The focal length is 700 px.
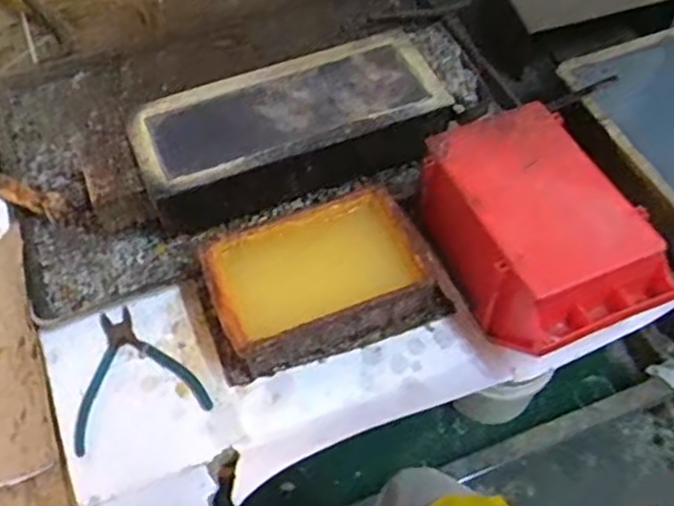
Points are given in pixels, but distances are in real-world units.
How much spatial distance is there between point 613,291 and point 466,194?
0.527 ft

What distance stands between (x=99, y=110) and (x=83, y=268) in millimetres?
257

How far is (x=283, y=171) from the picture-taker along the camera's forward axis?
75.7cm

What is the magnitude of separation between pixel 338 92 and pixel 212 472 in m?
0.430

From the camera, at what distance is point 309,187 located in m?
0.794

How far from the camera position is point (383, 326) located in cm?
69.3

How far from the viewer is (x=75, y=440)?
0.643 meters

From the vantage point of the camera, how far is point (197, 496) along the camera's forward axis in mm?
638

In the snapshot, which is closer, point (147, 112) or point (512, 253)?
point (512, 253)

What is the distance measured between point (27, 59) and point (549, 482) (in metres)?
1.233

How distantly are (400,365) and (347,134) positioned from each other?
0.250 m

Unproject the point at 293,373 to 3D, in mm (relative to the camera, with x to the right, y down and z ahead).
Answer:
(-43, 119, 683)

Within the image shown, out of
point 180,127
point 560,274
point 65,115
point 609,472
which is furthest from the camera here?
point 609,472

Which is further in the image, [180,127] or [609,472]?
[609,472]

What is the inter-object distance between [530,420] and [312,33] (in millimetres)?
980

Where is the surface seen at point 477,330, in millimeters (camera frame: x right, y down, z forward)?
(142, 79, 703)

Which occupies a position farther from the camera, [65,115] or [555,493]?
[555,493]

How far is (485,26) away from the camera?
3.206 ft

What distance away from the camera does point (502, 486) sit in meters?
1.453

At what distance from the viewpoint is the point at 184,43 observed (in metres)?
0.994

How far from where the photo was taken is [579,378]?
155.0 cm

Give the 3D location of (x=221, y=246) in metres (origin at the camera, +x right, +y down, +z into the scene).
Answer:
(-0.115, -0.006, 0.690)

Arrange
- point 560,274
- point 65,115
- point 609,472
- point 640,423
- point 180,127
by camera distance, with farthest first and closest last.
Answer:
point 640,423
point 609,472
point 65,115
point 180,127
point 560,274
